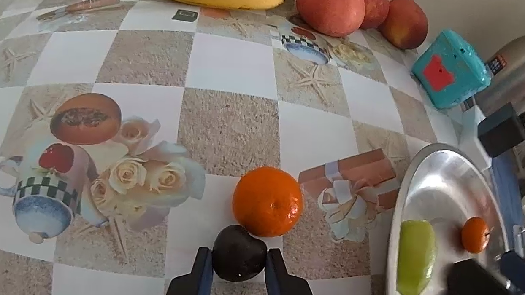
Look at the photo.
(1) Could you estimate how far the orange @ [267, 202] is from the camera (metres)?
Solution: 0.122 metres.
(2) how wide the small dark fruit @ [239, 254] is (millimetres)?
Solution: 27 millimetres.
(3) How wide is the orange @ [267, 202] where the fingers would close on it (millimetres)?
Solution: 35 millimetres.
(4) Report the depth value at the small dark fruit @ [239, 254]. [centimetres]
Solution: 11.8 centimetres.
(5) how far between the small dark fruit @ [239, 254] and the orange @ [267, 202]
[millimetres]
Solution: 28 millimetres.
